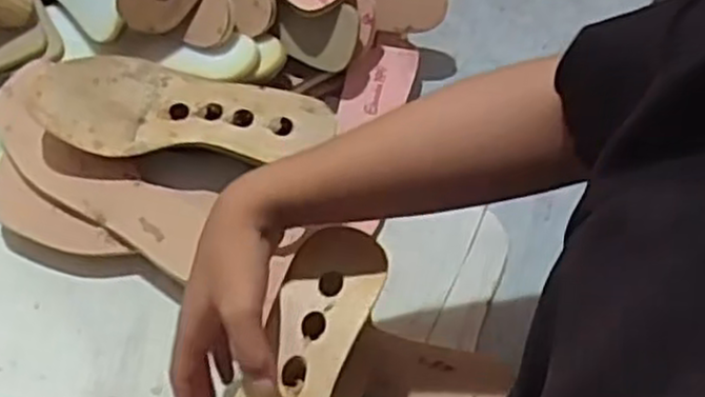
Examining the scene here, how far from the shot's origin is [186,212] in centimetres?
61.5

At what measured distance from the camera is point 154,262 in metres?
0.599

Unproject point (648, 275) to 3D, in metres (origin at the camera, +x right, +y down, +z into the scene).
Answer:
(0.101, 0.026, 0.266)

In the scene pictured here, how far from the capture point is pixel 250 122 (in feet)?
1.972

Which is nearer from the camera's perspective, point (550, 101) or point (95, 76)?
point (550, 101)

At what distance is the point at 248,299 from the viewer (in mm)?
446

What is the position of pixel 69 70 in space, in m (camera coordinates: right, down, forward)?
(-0.215, -0.098, 0.610)

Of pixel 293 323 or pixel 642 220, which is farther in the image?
pixel 293 323

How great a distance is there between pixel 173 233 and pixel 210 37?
6.41 inches

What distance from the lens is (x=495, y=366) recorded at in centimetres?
57.6

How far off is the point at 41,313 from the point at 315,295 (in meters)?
0.248

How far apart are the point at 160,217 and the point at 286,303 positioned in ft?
0.552

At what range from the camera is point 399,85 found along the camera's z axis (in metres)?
0.692

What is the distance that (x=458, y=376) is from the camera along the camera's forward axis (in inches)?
22.50

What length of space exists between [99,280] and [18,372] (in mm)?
85

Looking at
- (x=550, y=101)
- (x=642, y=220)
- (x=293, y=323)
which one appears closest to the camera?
(x=642, y=220)

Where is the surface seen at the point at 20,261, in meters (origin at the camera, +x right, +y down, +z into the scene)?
(-0.260, 0.049, 0.635)

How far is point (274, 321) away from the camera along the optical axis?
501mm

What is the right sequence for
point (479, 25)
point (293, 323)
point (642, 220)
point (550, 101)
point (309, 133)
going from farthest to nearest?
point (479, 25), point (309, 133), point (293, 323), point (550, 101), point (642, 220)

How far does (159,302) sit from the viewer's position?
2.027ft

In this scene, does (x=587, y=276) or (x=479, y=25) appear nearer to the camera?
(x=587, y=276)

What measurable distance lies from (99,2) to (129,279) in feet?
0.726

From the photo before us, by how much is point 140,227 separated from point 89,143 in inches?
2.88
